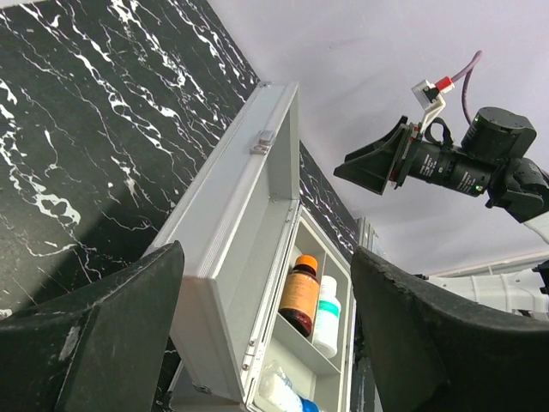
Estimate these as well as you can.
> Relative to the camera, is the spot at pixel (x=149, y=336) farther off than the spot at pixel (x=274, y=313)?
Nope
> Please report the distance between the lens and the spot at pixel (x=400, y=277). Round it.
Approx. 10 centimetres
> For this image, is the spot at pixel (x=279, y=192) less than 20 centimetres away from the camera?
Nope
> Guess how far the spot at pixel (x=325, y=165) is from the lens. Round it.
Approx. 86 centimetres
